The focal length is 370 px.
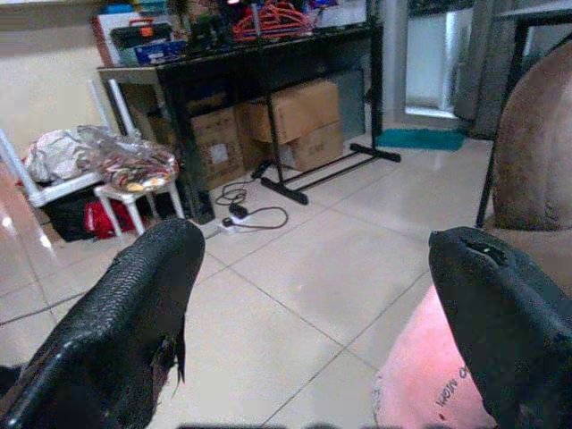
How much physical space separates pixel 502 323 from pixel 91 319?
0.07 metres

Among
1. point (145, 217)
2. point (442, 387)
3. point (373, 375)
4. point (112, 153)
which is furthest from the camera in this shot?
point (145, 217)

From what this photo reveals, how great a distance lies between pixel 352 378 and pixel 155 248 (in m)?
0.92

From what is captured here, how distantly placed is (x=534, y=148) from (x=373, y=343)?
0.61 meters

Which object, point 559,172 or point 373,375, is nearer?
point 559,172

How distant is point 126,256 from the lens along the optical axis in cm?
7.5

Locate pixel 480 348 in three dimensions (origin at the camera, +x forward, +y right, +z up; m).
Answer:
(0.077, 0.040, -0.028)

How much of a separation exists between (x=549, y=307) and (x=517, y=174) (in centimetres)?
70.5

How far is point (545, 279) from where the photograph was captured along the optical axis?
0.07m

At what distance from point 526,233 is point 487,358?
0.74 metres

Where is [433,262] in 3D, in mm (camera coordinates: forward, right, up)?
(103, 40, -13)

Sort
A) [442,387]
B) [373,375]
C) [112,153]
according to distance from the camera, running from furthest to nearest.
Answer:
[112,153] > [373,375] > [442,387]

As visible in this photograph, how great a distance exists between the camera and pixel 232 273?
1.30 meters

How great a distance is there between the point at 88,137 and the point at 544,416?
67.41 inches

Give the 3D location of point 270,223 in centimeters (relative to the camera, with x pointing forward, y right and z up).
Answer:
(156.9, -9.2, -3.7)

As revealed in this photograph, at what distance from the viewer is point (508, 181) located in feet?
2.21

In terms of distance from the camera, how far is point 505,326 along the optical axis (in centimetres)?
7.0

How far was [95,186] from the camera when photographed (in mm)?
1635

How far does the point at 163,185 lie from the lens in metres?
1.46

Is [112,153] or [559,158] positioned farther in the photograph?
[112,153]

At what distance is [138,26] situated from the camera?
1.67 metres

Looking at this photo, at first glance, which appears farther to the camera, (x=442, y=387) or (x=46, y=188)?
(x=46, y=188)

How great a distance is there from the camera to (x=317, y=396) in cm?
86.7
